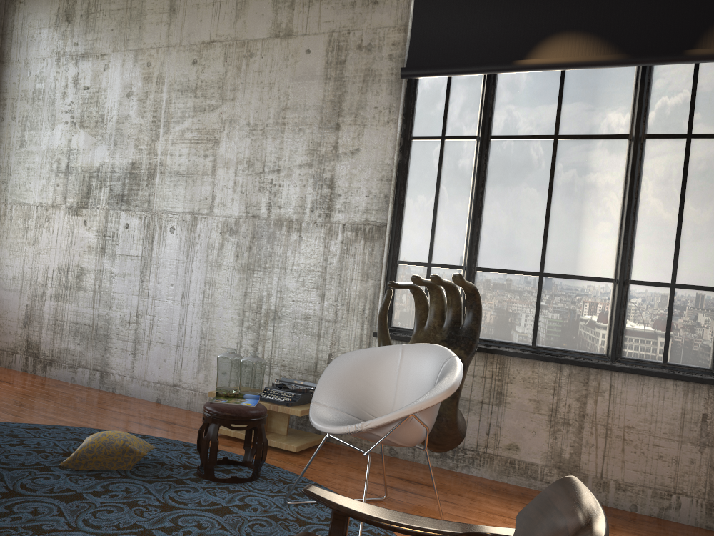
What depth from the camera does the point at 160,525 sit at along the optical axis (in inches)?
126

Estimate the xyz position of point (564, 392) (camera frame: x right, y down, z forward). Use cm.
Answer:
(149, 90, 452)

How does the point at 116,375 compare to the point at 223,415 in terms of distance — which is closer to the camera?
the point at 223,415

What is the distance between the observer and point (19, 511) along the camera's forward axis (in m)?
3.19

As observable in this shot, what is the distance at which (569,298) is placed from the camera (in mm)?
4661

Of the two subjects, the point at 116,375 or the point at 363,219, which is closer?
the point at 363,219

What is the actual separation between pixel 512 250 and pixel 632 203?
901mm

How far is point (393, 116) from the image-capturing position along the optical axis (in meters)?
5.27

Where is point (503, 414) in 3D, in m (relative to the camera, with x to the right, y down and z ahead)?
(1.10, 1.10, 4.70)

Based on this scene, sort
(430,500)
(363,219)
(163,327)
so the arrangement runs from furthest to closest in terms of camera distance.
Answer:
(163,327)
(363,219)
(430,500)

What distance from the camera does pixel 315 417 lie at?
3.45 meters

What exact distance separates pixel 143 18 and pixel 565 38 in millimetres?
4249

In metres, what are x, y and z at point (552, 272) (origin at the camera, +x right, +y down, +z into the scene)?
(1.46, 0.04, 4.73)

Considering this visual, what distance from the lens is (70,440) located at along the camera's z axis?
453 centimetres

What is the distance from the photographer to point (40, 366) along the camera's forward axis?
6871 millimetres

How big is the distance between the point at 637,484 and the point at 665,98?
2686 millimetres

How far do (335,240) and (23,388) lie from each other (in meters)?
3.45

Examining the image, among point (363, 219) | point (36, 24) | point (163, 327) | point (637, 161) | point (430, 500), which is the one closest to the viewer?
point (430, 500)

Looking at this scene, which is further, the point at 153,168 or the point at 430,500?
the point at 153,168

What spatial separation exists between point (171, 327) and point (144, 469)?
7.28 feet

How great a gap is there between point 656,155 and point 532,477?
8.07ft

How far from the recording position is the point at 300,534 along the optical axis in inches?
88.8

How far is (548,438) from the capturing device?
455 centimetres
